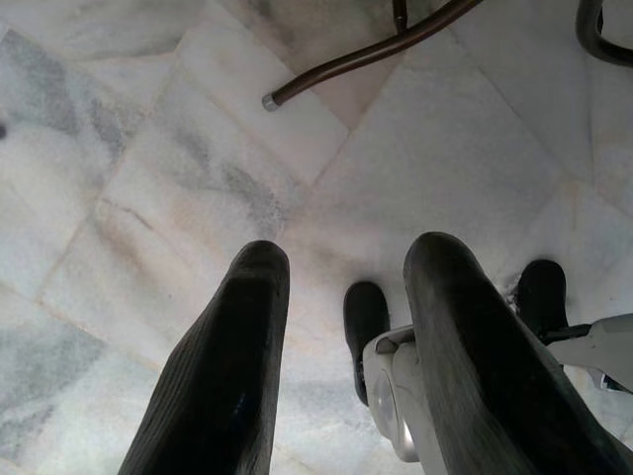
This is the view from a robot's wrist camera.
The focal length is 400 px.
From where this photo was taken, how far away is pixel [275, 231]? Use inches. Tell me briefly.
The camera sees pixel [275, 231] at a depth of 25.7 inches.
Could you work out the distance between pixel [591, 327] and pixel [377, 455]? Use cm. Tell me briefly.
Between pixel [591, 327] and pixel [377, 455], the distance is 37.8 centimetres.
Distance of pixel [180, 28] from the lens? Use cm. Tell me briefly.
The range from the camera to pixel [180, 28] is 66.1 centimetres.
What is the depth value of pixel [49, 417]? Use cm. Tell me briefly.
In this image, the depth of pixel [49, 417] is roughly 65.8 centimetres.
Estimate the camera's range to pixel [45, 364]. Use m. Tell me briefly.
Pixel [45, 364] is at a depth of 0.657 metres.
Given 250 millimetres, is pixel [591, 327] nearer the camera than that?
No
